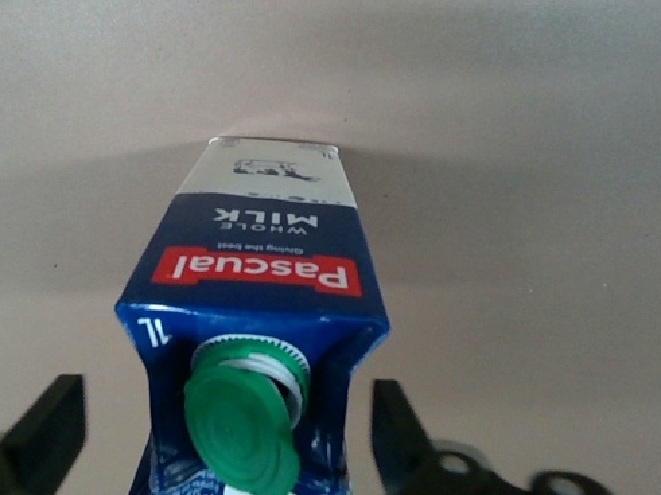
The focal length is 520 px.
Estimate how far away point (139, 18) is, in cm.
28.3
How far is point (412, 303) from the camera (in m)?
0.341
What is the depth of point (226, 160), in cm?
25.2
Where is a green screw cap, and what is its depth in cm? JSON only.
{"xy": [240, 416], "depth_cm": 11.8}
